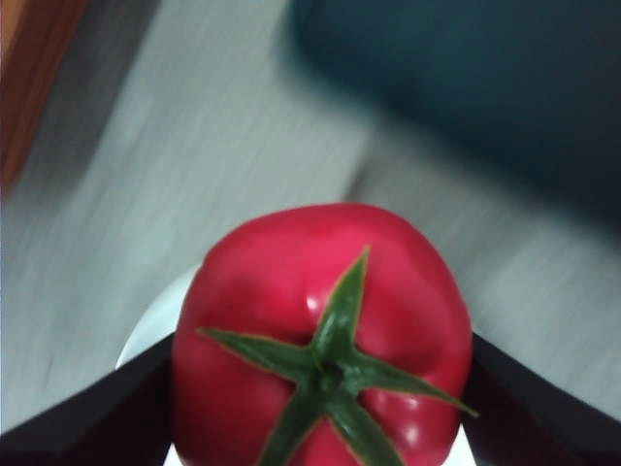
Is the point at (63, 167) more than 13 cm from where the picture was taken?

yes

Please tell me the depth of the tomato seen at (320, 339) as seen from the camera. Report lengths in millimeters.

87 mm

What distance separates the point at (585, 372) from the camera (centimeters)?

18.4 cm

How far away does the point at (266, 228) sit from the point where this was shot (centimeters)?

10.1 cm

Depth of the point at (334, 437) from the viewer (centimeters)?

8.7 cm

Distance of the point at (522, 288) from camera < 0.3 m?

yes

